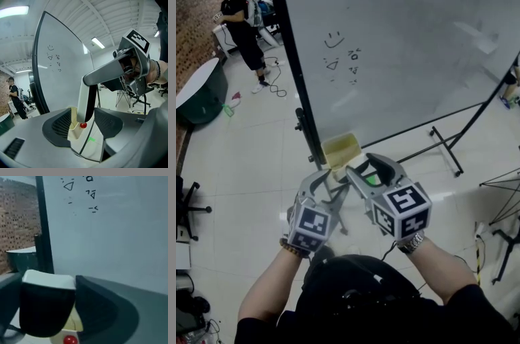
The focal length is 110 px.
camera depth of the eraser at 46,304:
0.100 m
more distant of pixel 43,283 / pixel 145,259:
Pixel 145,259
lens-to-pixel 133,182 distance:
0.212 m
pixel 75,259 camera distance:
0.278 m
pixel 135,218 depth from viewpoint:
0.243 m
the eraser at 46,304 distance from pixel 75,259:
0.184 m
